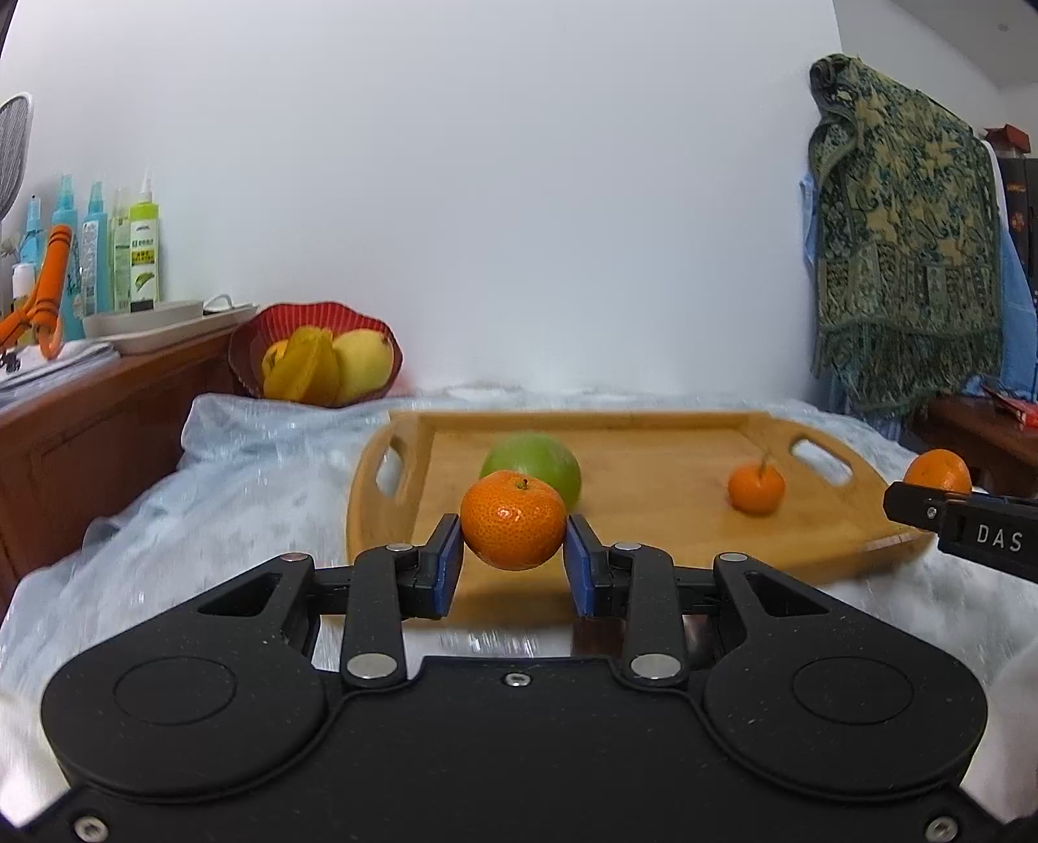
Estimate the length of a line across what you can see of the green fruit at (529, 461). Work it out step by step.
Physical size: about 5.2 cm
Opposite edges: (493, 448), (580, 480)
Apparent size = sqrt((580 - 493)^2 + (480 - 448)^2) = 93 px
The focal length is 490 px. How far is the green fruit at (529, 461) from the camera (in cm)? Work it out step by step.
Distance = focal length * physical size / apparent size = 490 * 5.2 / 93 = 27.4 cm
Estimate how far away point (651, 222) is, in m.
0.69
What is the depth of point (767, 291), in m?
0.74
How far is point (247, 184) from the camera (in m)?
0.61
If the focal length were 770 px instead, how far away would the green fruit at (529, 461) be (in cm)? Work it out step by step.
Distance = focal length * physical size / apparent size = 770 * 5.2 / 93 = 43.1 cm
